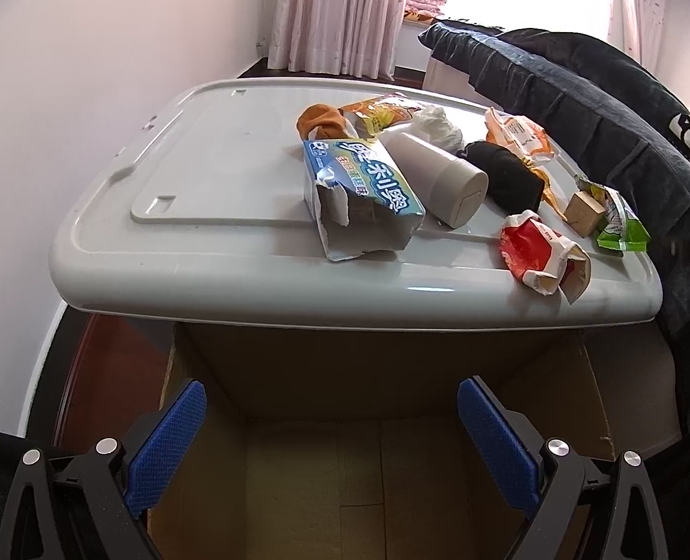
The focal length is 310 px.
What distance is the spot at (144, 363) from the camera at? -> About 48.1 cm from the camera.
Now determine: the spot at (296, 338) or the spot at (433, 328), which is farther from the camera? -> It's the spot at (296, 338).
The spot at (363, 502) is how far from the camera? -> I'd say 36.9 cm.
